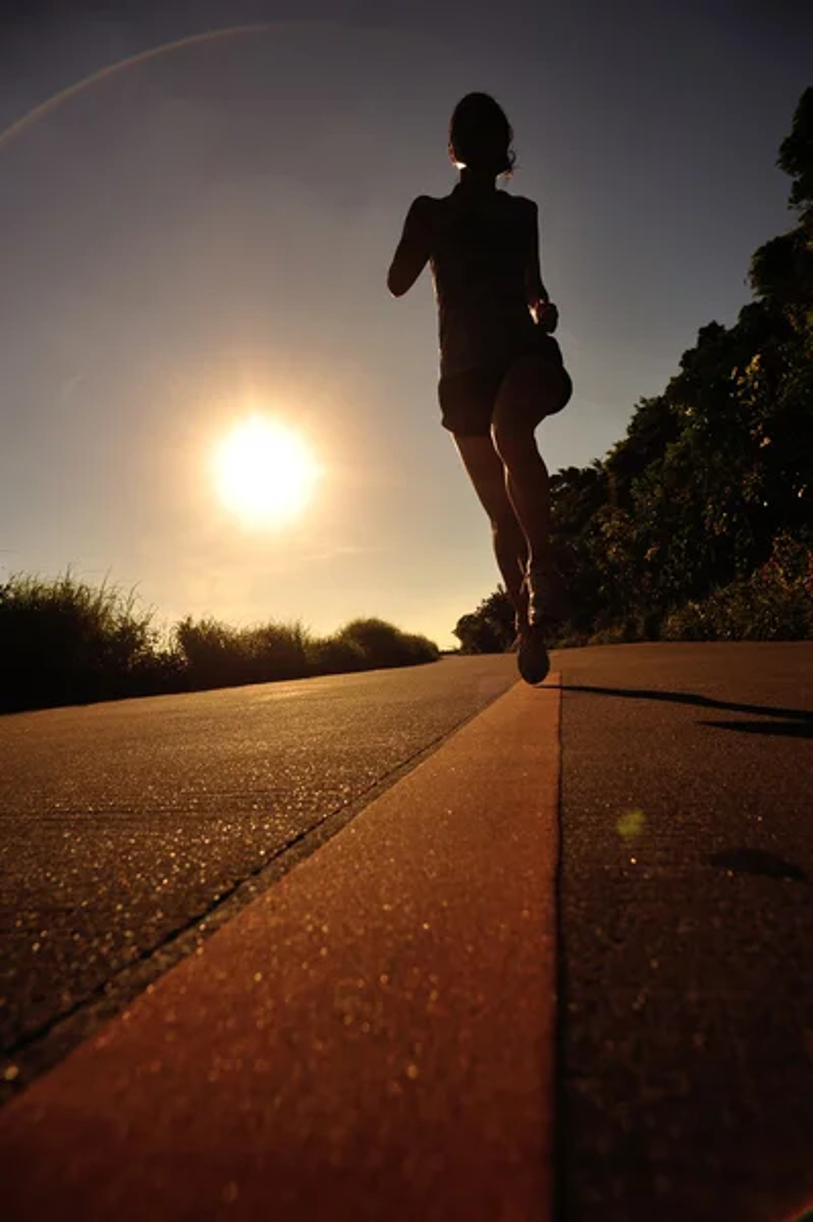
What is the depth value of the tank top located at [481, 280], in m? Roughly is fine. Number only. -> 2.46
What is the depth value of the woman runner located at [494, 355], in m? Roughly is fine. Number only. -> 2.38
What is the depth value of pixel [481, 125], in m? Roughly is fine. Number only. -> 2.54
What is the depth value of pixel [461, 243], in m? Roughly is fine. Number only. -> 2.52
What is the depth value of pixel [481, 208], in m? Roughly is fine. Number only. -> 2.54
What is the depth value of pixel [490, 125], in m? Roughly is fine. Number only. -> 2.54
